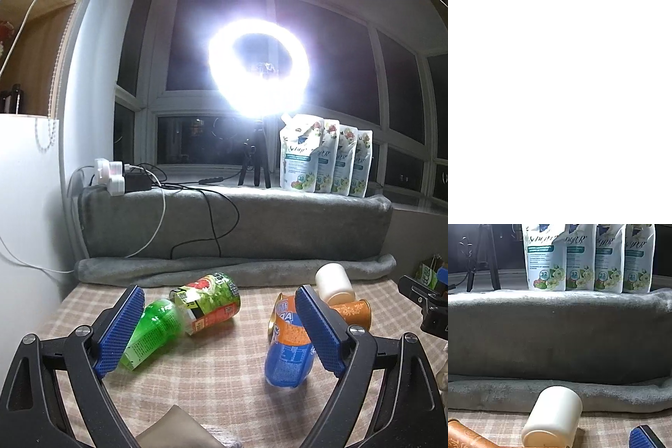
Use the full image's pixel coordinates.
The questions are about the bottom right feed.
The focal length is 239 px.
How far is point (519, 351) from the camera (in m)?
0.428
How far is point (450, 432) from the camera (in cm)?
27.9
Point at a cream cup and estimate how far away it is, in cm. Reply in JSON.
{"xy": [553, 423], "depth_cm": 29.2}
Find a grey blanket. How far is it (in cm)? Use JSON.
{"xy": [528, 338], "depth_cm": 41.8}
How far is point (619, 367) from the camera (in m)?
0.430
